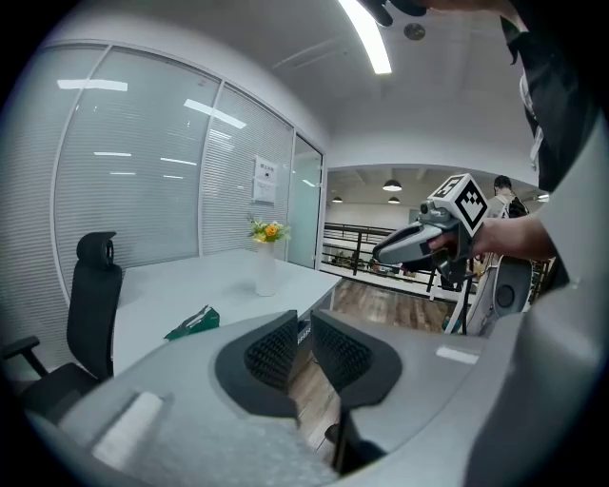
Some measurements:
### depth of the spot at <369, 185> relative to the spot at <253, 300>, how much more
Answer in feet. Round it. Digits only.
11

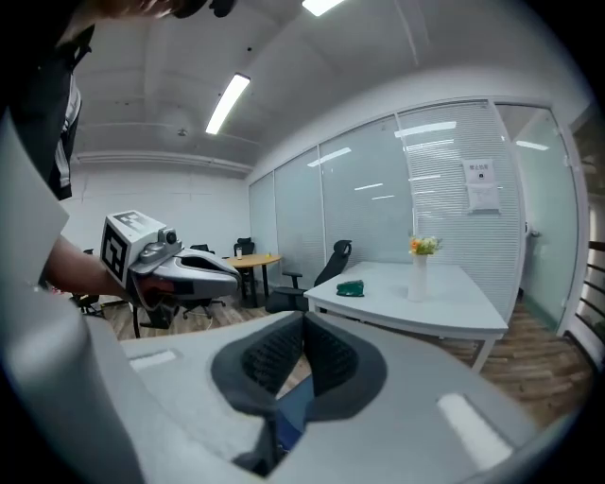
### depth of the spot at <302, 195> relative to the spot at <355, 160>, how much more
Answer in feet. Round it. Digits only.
2

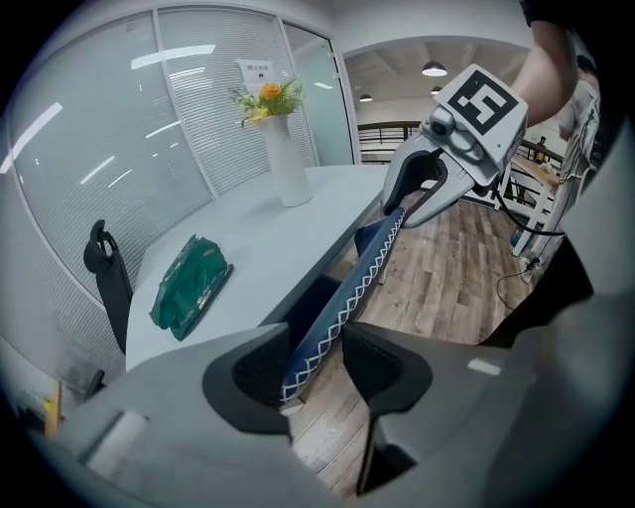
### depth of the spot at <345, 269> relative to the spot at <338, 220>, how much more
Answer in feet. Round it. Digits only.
3

